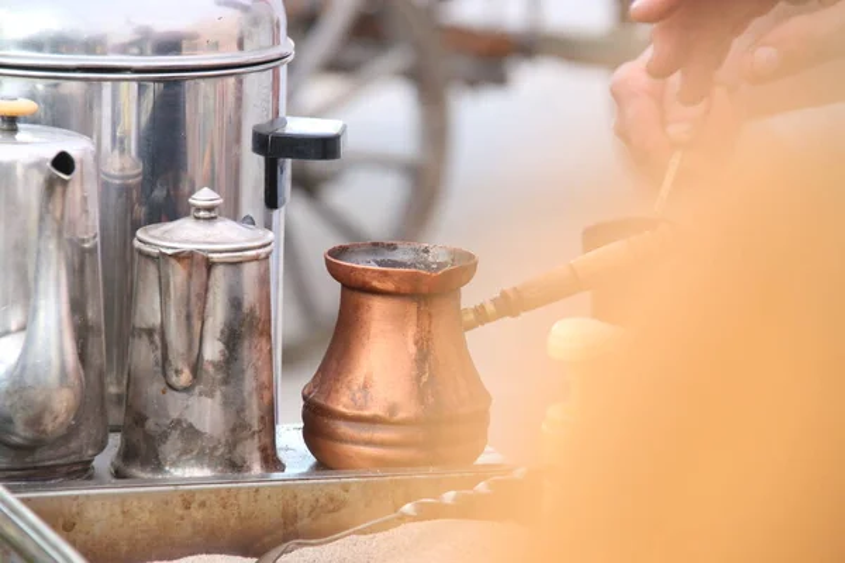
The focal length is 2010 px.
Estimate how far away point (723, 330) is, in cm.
64.7
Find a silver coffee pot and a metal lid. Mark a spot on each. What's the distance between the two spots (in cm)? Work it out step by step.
Silver coffee pot: pixel (202, 351), depth ≈ 94.4 cm
Metal lid: pixel (206, 230), depth ≈ 94.5 cm
Gap in the image plane ≈ 5.7 cm
Depth gap = 94.5 - 94.4 = 0.1 cm
Total distance = √(gap in the image plane² + depth gap²) = √(5.7² + 0.1²) = 5.7 cm
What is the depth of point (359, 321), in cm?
96.9
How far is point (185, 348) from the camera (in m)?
0.940
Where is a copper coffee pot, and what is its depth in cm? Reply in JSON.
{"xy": [424, 349], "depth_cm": 96.7}
